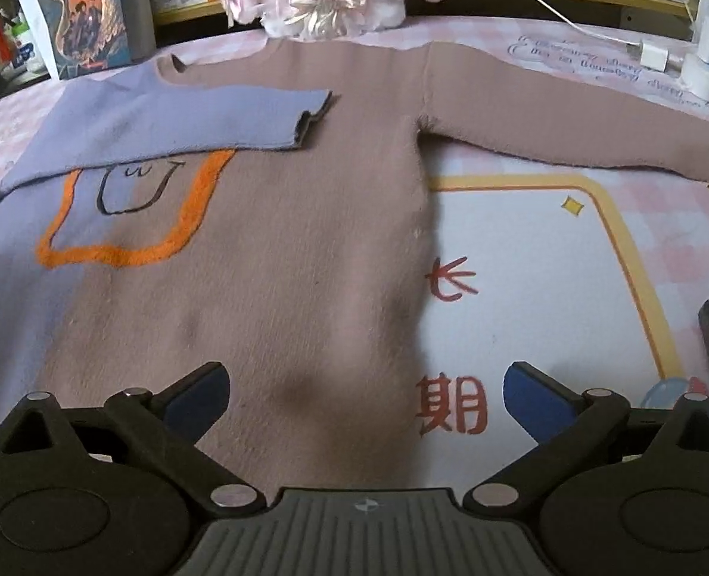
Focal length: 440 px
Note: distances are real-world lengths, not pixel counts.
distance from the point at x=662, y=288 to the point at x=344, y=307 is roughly 6.4 inches
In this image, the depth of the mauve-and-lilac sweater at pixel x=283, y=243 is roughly 8.8 inches.
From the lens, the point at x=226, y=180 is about 10.3 inches away.
